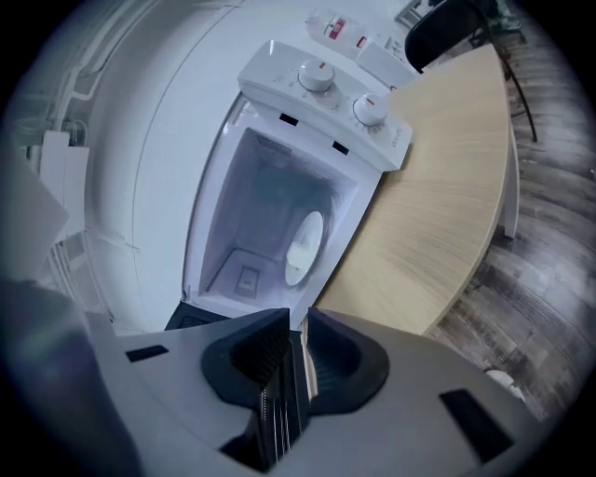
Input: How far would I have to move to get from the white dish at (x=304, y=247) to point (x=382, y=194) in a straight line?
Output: approx. 0.162m
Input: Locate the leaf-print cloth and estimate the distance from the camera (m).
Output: no leaf-print cloth visible
